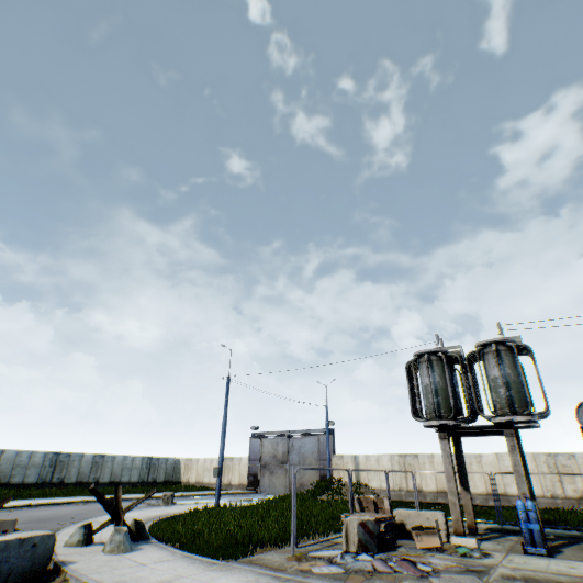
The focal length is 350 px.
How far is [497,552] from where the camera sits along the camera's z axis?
10231mm

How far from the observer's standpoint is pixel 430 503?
2836 centimetres

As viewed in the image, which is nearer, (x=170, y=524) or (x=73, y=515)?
(x=170, y=524)

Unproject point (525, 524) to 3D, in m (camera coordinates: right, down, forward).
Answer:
(7.01, 7.06, 10.40)

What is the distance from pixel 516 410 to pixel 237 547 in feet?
33.4

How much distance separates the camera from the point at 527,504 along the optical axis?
10.6 metres

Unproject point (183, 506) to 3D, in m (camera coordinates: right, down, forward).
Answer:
(-6.55, 13.27, 20.97)

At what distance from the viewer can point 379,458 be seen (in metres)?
32.2

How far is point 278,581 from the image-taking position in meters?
7.13

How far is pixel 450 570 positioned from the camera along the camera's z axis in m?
8.24

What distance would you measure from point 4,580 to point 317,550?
7504mm

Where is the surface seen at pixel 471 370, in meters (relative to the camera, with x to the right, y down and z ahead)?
(7.20, 3.27, 14.03)

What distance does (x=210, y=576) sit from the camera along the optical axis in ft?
24.1

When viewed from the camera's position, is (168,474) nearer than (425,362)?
No

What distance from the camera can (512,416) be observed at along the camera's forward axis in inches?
466

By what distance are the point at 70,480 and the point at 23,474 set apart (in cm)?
451

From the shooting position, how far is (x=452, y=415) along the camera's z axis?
1288 centimetres

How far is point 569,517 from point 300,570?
17151 mm

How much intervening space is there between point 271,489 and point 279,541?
2953 cm

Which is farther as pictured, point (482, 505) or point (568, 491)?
point (482, 505)

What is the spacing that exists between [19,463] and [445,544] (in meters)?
38.1

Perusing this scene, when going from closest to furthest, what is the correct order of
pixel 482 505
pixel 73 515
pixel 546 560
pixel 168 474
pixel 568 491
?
pixel 546 560 < pixel 73 515 < pixel 568 491 < pixel 482 505 < pixel 168 474

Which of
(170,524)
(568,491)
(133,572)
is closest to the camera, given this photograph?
(133,572)
